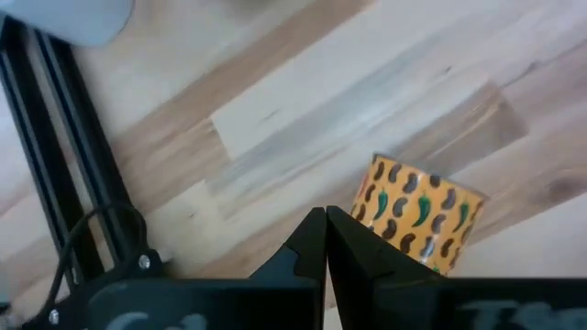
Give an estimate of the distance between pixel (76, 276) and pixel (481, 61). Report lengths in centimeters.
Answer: 36.5 cm
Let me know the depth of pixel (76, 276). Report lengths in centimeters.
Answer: 26.2 cm
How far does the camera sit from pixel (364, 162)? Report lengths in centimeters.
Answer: 20.9 cm
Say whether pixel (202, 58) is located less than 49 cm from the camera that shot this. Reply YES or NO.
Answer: YES
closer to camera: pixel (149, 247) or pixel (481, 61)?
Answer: pixel (481, 61)
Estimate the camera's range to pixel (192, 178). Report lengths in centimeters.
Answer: 25.1 cm
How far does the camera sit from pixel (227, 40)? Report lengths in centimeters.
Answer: 24.8 cm
